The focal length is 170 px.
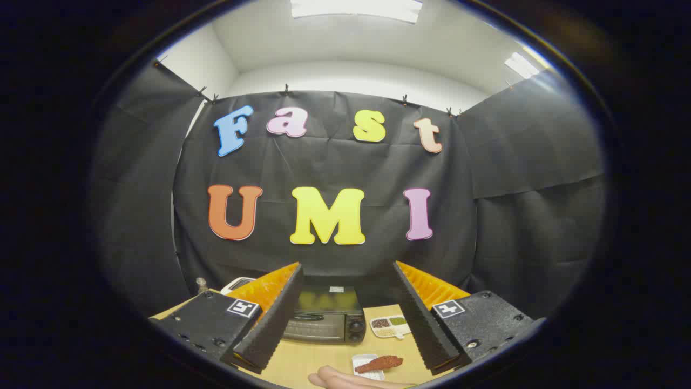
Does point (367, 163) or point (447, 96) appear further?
point (447, 96)

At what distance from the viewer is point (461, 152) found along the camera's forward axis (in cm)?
90.7

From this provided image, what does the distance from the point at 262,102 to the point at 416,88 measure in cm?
111.0

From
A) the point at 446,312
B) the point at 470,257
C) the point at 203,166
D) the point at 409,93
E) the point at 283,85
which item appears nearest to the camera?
the point at 446,312

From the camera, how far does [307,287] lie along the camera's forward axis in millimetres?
524

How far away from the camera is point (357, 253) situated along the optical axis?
2.440 feet

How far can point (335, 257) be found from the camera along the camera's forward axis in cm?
72.7

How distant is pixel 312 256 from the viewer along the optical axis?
0.714 meters

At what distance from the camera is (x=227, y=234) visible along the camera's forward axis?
2.162ft

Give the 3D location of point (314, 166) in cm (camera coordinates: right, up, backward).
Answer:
(-17.3, 17.4, -81.1)

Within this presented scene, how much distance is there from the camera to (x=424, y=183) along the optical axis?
0.852m

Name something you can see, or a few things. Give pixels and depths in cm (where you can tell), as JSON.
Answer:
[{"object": "black toaster oven", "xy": [324, 316], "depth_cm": 34.4}, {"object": "small white plate", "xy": [364, 360]}, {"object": "white divided dish", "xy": [389, 326]}, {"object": "small shaker", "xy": [201, 284]}, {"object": "wooden table", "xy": [313, 359]}]

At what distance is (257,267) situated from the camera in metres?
0.650

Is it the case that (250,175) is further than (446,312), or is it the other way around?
(250,175)

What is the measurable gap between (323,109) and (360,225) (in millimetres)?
757

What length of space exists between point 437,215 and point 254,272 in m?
0.958

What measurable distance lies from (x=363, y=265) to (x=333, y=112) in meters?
0.928

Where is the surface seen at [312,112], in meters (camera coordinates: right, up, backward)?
(-0.216, 0.556, -0.855)
